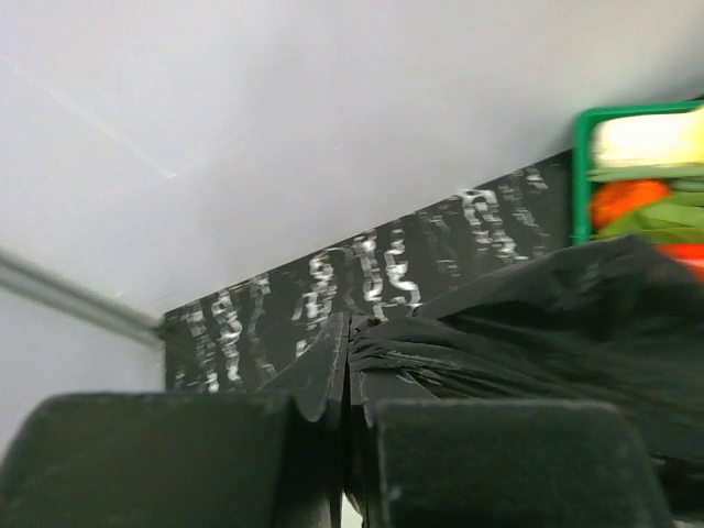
Input: In this image, which is closer: the spot at pixel 276,286 or the spot at pixel 319,373?
Output: the spot at pixel 319,373
Input: Report the point-to-point distance between the spot at pixel 666,227 and the spot at pixel 11,143. (Unit: inches) Round it. Say it as you would aloud.
Output: twenty-four inches
Input: Judge whether the spot at pixel 19,237 lies more than 10 inches away from the camera. Reply YES or NO.
Output: YES
